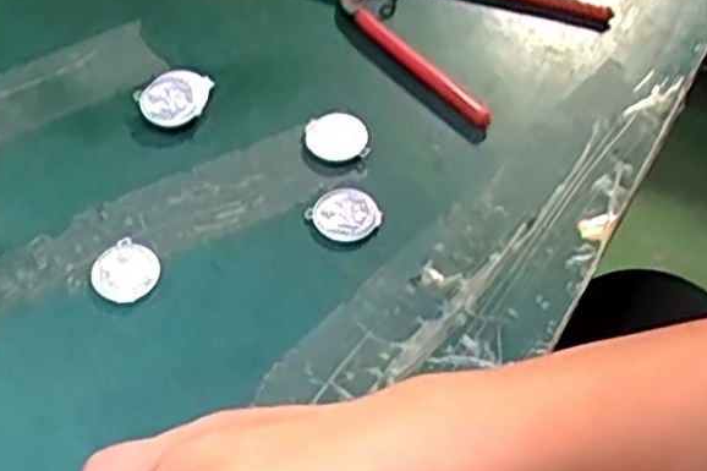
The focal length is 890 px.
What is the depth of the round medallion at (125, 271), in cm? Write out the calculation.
Endpoints: (150, 248), (101, 297)
True span ≈ 3.1 cm
Span in the image = √((150 − 101)² + (297 − 248)²) = 69 px
Depth = focal length × true span ÷ span in the image = 890 × 3.1 ÷ 69 = 40.0 cm
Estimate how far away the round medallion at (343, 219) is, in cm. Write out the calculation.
Endpoints: (323, 237), (368, 194)
True span ≈ 2.9 cm
Span in the image = √((368 − 323)² + (237 − 194)²) = 62 px
Depth = focal length × true span ÷ span in the image = 890 × 2.9 ÷ 62 = 41.6 cm
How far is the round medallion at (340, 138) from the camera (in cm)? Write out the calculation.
Endpoints: (303, 138), (369, 138)
True span ≈ 3.2 cm
Span in the image = 369 − 303 = 66 px
Depth = focal length × true span ÷ span in the image = 890 × 3.2 ÷ 66 = 43.2 cm
